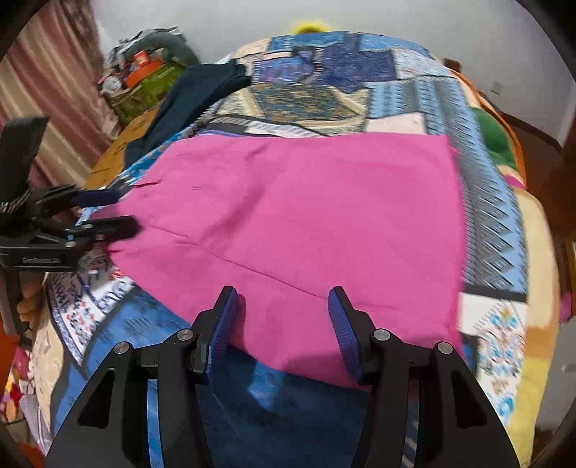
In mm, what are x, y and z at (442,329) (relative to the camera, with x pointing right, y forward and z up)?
(83, 85, -47)

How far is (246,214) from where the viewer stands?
16.0 cm

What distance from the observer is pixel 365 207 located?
148mm

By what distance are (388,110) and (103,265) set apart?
417mm

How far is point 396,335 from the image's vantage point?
91 mm

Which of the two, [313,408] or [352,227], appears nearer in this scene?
[313,408]

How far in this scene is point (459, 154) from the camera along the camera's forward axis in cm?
18.4

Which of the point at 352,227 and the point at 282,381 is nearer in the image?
the point at 282,381

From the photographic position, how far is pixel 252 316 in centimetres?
11.0

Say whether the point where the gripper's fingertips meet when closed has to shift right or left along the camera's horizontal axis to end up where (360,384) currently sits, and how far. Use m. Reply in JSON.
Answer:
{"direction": "right", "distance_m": 0.027}

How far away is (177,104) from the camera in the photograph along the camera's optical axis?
39.9 centimetres

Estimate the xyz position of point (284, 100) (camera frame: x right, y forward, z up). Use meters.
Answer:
(0.005, 0.315, 0.228)

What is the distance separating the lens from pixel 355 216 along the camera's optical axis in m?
0.145

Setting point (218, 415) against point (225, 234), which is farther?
point (225, 234)

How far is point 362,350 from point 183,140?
307mm

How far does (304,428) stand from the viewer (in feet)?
0.249

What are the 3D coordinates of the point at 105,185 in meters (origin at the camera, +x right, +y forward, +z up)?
(-0.558, 0.527, 0.171)

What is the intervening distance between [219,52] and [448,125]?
1678 mm

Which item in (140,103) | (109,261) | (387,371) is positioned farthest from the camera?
(140,103)

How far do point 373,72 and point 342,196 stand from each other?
0.410m

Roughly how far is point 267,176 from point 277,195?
1.07 inches

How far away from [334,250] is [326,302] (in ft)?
0.113

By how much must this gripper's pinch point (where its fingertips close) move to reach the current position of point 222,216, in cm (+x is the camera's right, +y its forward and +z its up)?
(-4.3, 2.6, 5.3)

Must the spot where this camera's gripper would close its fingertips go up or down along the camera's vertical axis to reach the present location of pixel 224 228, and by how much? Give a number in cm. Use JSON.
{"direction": "up", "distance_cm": 4.4}

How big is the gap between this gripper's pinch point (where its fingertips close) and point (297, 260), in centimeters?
2.6

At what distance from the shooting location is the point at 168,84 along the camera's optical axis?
46.09 inches

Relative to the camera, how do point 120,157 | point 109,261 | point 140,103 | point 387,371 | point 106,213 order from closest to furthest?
1. point 387,371
2. point 109,261
3. point 106,213
4. point 120,157
5. point 140,103
